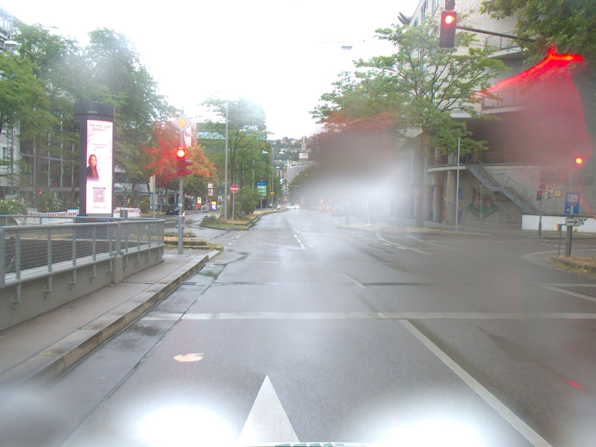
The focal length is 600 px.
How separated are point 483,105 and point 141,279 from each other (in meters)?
41.6

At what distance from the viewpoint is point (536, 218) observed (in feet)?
143

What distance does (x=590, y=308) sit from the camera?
971 centimetres

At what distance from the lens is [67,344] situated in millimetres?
6341

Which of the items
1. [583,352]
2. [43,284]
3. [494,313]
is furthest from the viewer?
[494,313]

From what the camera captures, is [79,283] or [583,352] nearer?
[583,352]

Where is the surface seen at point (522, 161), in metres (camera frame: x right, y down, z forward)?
(17.41, -4.57, 46.78)

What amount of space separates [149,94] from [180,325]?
234 ft

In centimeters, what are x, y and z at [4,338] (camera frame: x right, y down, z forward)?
(-317, 118, 646)

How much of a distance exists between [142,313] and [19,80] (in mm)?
32269

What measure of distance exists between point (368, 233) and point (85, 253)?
29.8 meters

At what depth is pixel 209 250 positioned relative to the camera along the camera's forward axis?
21.2 m

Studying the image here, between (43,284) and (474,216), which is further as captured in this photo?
(474,216)

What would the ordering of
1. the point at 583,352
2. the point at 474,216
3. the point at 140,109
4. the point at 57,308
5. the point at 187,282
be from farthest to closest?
the point at 140,109
the point at 474,216
the point at 187,282
the point at 57,308
the point at 583,352

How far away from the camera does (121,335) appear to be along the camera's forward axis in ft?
25.0

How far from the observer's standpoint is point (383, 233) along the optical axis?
127ft

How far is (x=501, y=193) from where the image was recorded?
4834 centimetres

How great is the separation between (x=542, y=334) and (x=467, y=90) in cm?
3341

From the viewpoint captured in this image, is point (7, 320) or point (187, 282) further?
point (187, 282)

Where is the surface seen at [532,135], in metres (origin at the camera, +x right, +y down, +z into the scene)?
(24.55, -8.79, 63.24)

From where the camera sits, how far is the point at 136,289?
10.6 m

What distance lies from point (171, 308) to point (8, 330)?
10.2 feet

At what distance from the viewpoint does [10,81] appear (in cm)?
3428
